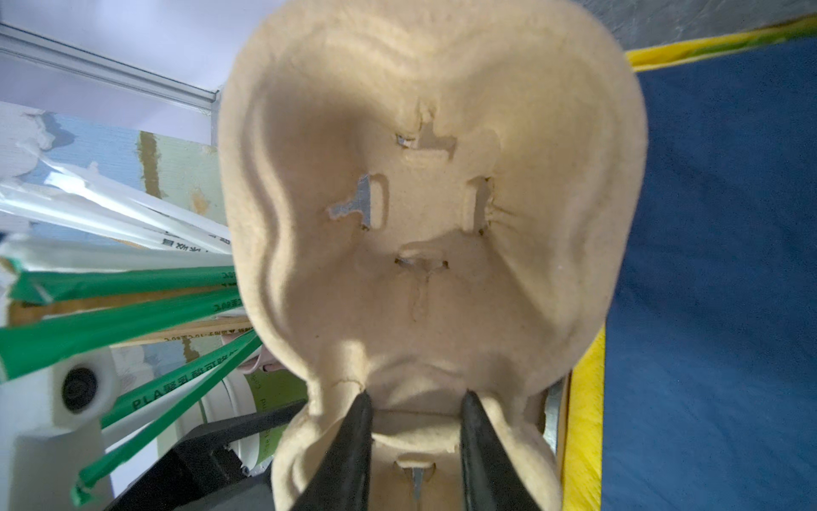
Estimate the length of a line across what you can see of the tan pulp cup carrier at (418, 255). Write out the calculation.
True span: about 10.0 cm
Opposite edges: (234, 255), (622, 255)
Span in the image = 622 - 234 = 388 px
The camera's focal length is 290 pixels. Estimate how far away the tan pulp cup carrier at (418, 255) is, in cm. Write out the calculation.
Distance from the camera = focal length * true span / span in the image = 290 * 10.0 / 388 = 7.5 cm
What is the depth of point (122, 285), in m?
0.108
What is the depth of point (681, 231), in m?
0.096
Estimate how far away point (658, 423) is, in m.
0.104
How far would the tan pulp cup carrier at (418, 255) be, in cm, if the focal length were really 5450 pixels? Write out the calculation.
Distance from the camera = focal length * true span / span in the image = 5450 * 10.0 / 388 = 140.5 cm
